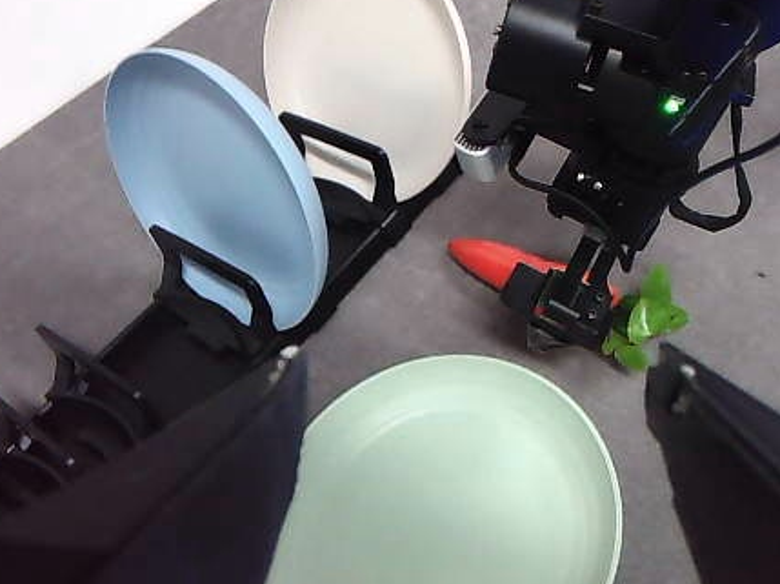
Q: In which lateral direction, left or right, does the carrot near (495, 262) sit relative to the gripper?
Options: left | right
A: right
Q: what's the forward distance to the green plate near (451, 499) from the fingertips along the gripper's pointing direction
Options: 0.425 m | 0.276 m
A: 0.276 m
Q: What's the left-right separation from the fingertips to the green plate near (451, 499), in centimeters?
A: Left: 1.7 cm
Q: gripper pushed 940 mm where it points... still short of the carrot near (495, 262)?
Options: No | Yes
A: No
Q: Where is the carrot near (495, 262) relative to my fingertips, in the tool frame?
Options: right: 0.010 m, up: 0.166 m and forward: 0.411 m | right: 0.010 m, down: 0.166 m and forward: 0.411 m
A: right: 0.010 m, down: 0.166 m and forward: 0.411 m
